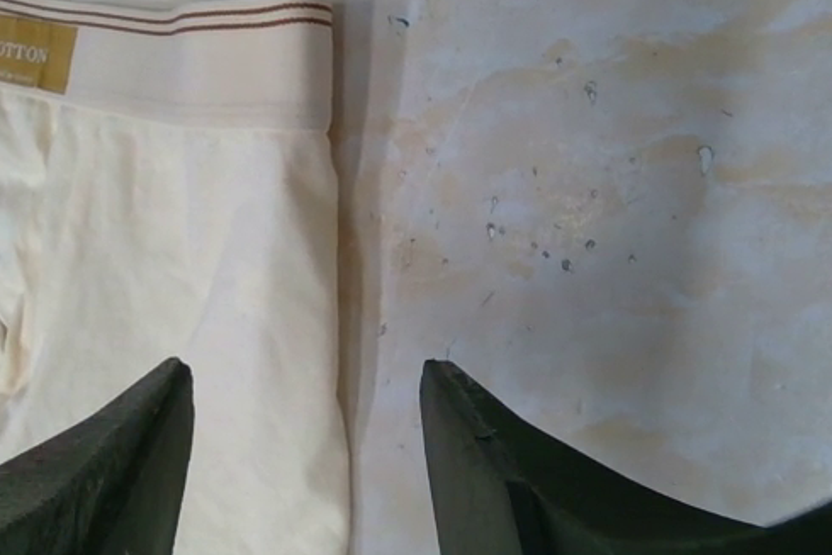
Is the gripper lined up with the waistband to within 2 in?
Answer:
yes
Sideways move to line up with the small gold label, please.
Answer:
left: 4.3 in
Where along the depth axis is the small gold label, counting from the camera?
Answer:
approximately 10.5 in
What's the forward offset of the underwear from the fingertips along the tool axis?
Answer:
approximately 4.4 in
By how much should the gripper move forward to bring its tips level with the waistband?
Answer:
approximately 4.6 in
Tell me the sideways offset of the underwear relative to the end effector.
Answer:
left: 4.1 in
